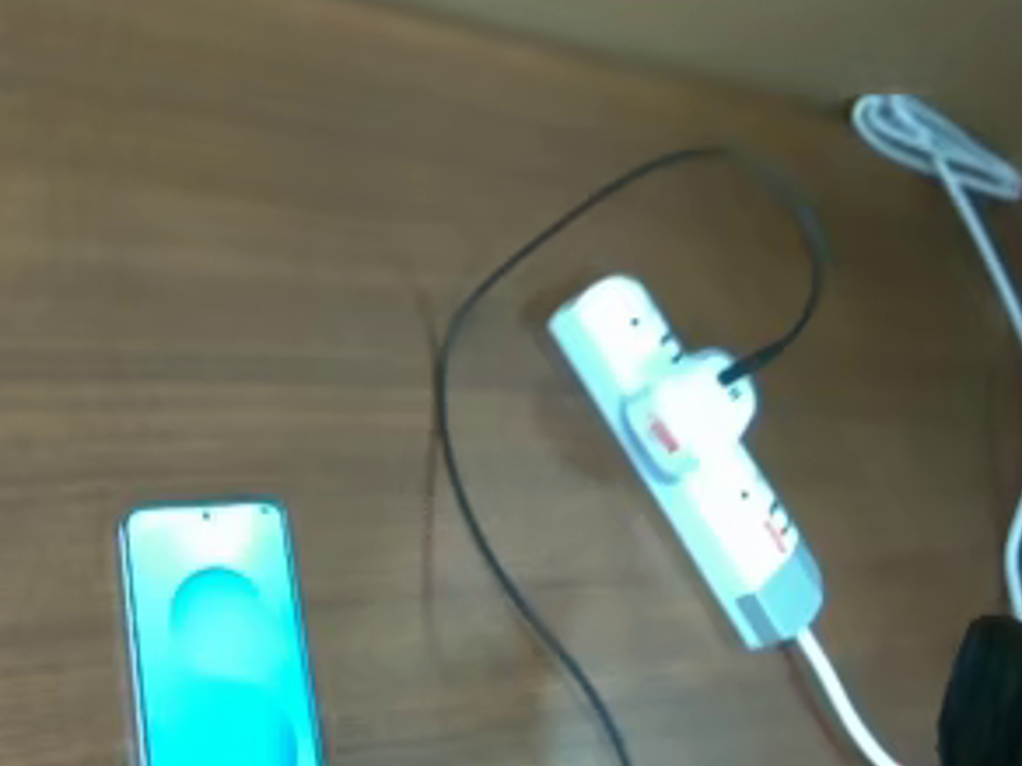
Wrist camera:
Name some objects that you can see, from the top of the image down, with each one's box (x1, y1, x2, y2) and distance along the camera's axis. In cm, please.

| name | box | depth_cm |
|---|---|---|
| white power strip | [550, 276, 822, 651] | 58.5 |
| white plug adapter | [623, 350, 756, 483] | 56.3 |

